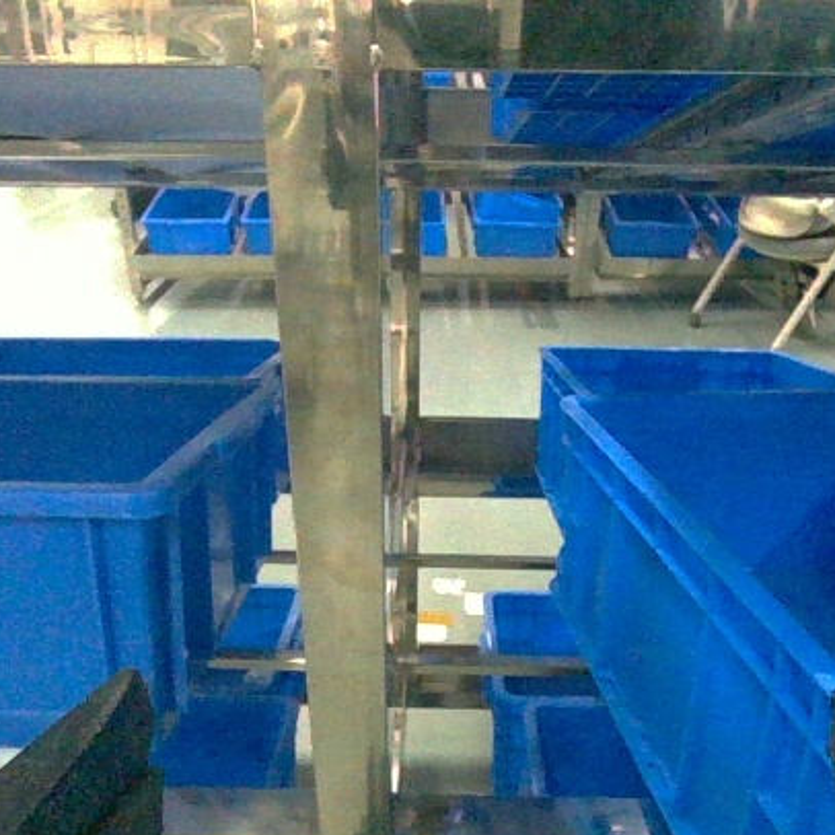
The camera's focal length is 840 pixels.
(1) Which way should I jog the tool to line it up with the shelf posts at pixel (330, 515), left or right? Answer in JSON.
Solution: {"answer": "left"}
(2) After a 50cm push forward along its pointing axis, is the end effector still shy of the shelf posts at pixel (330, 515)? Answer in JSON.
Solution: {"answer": false}
